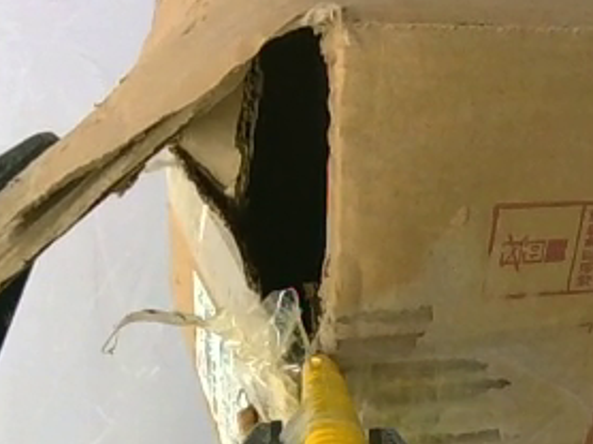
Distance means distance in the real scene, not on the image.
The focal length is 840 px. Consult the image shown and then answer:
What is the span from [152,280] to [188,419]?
0.451 feet

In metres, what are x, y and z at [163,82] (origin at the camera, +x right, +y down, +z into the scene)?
(-0.027, -0.028, 0.180)

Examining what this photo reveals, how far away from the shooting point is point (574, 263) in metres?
0.184

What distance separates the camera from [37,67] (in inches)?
32.82

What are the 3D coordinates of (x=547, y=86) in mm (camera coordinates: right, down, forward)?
(50, -26, 166)

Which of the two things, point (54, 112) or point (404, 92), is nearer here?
point (404, 92)

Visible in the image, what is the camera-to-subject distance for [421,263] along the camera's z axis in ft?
0.565

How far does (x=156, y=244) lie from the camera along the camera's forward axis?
32.29 inches

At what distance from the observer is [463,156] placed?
167 mm

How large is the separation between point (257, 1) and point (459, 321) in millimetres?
81

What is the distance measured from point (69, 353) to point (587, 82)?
67.9 cm

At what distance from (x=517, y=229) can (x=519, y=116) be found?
0.079ft

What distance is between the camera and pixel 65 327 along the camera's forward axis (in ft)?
2.553

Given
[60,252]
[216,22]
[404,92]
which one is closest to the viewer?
[404,92]

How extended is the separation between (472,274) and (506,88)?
39 millimetres

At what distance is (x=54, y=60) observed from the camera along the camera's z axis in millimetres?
839

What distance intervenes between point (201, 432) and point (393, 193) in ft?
2.176

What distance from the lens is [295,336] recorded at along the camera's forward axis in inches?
7.50

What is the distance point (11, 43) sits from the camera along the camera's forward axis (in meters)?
0.833

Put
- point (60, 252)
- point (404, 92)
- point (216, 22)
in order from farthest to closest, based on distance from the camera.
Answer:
1. point (60, 252)
2. point (216, 22)
3. point (404, 92)

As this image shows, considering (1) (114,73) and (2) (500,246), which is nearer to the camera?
(2) (500,246)

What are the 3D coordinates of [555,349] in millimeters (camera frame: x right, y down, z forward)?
(61, 30, 192)

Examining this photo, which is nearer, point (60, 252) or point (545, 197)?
point (545, 197)
